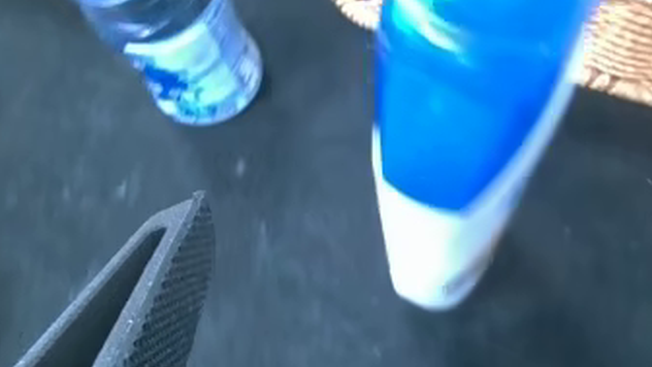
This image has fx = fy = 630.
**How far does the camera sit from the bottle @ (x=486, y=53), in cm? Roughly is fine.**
9 cm.

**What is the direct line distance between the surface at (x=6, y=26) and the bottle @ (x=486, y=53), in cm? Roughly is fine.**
28 cm.

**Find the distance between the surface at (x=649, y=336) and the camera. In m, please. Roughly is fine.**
0.22 m.

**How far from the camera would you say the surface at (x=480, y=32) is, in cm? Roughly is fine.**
9 cm.

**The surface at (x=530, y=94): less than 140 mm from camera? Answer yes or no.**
Yes.

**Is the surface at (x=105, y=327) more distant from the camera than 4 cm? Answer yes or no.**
Yes.

